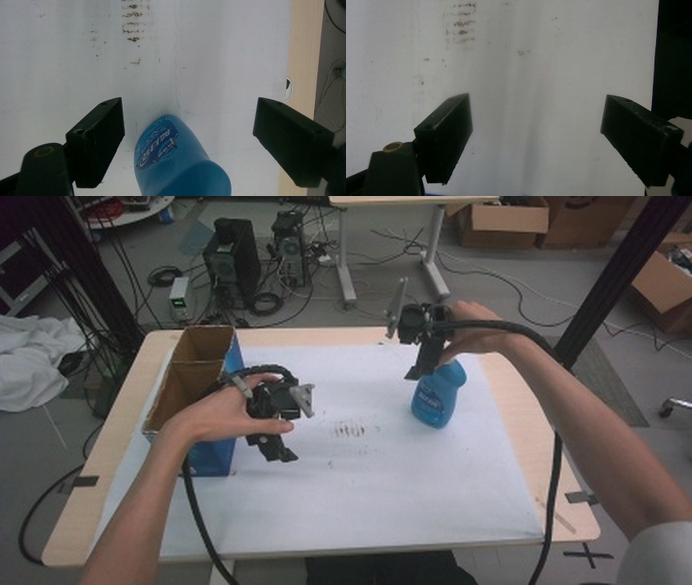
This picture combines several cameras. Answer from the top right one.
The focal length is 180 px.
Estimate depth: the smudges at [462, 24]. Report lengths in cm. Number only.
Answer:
22.9
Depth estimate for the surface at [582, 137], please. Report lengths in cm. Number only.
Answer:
22.4
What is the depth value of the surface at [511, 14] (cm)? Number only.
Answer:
22.4
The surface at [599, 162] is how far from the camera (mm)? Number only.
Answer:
223
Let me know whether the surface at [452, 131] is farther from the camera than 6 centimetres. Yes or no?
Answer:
yes
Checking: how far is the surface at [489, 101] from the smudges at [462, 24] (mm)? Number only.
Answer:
106
